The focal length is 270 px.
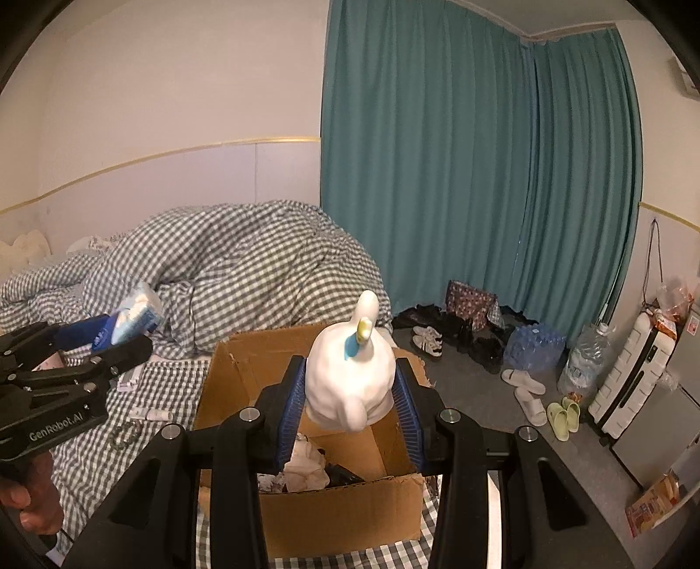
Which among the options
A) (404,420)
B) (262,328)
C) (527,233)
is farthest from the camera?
(527,233)

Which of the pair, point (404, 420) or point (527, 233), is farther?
point (527, 233)

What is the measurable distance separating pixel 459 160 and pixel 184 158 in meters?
1.60

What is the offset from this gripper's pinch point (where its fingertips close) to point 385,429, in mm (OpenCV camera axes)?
(47, 150, 208)

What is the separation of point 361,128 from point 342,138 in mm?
122

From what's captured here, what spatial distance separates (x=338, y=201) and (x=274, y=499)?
4.679ft

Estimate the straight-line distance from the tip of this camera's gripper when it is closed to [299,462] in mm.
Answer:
239

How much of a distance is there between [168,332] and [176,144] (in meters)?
1.10

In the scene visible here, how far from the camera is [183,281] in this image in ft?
1.73

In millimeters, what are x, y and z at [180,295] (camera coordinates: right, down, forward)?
(-362, 4, 497)

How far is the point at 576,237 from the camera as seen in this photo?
133.8 cm

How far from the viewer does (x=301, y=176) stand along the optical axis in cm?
127.3

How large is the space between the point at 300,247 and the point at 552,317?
194.8 cm

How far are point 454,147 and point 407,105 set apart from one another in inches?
15.74

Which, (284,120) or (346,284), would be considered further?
(284,120)

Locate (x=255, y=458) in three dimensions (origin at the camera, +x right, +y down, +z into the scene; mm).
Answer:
(-26, 46, 62)

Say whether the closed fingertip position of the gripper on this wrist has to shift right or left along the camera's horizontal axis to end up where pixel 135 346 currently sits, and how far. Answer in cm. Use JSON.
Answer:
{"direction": "left", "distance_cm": 13.2}

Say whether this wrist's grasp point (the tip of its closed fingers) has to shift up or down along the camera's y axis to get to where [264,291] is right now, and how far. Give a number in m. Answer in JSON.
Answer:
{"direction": "up", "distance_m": 0.040}

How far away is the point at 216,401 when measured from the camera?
0.31m

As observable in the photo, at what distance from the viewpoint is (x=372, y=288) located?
2.344ft

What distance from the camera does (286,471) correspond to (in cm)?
27.7

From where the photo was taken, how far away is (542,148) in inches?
55.59

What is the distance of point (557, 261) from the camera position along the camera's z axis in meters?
1.55

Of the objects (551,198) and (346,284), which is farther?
(551,198)

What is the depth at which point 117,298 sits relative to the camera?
18.64 inches

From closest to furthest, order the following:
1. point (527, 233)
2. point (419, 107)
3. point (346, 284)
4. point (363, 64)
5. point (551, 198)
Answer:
point (346, 284)
point (363, 64)
point (419, 107)
point (551, 198)
point (527, 233)

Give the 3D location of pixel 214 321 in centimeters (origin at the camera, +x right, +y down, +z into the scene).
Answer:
(-28.6, 6.0, 51.5)
